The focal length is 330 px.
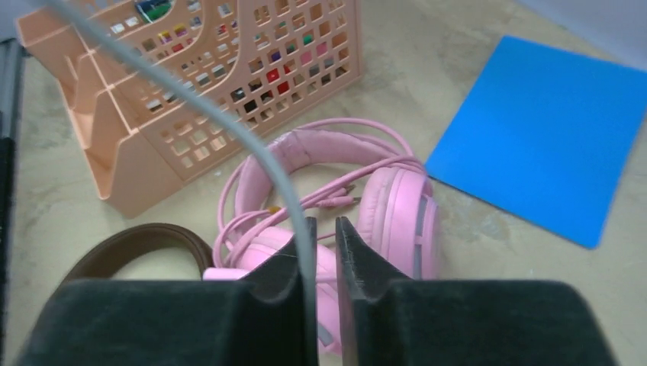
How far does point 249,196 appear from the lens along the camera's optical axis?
294mm

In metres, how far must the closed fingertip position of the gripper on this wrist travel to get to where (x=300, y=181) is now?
0.202

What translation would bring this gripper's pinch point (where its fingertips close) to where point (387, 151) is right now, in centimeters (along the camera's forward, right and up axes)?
(13.8, 5.1, 4.7)

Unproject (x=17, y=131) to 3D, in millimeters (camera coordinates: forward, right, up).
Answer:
(448, -427, 78)

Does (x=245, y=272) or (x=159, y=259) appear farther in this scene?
(x=159, y=259)

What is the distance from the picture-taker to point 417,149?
35.4 centimetres

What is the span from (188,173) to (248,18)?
0.556ft

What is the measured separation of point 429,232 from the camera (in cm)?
21.2

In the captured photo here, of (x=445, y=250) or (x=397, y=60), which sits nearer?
(x=445, y=250)

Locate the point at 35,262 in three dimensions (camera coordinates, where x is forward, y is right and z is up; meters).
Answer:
(0.333, -0.300, -0.076)

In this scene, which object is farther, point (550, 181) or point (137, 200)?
point (137, 200)

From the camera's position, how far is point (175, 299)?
3.3 centimetres

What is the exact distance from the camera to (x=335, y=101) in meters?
0.406

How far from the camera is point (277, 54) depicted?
33.4 centimetres

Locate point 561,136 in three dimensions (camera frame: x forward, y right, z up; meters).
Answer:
(0.332, 0.234, 0.052)

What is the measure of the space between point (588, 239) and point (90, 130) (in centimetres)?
52.0

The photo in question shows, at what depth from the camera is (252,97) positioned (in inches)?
13.48

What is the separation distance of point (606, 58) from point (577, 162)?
0.607 ft

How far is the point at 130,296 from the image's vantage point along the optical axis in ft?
0.109

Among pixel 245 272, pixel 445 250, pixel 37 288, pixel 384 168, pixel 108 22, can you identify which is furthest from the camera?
pixel 108 22

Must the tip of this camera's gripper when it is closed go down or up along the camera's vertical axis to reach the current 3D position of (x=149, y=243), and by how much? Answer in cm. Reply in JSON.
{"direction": "down", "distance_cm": 3.7}

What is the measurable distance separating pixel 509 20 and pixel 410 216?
0.410 metres

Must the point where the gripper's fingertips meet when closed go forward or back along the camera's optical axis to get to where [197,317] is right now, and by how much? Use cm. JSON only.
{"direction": "back", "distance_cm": 11.8}

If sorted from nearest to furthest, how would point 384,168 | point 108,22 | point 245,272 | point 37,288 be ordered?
point 245,272 < point 384,168 < point 37,288 < point 108,22

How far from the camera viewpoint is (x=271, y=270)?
8.6 cm

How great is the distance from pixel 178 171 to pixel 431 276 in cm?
26.9

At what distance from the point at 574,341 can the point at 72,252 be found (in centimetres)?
42.1
